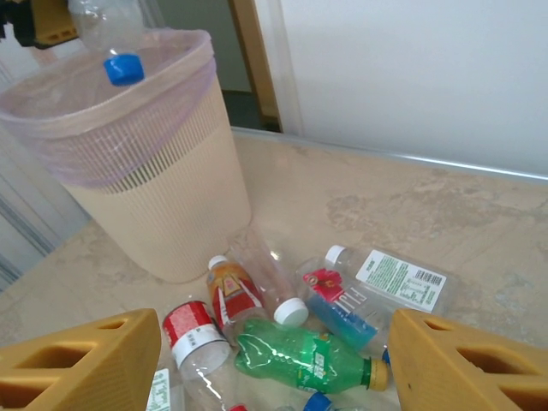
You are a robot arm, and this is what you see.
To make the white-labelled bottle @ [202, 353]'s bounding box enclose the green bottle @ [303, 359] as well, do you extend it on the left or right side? Right
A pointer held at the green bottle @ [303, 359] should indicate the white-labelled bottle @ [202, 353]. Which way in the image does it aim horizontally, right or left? Left
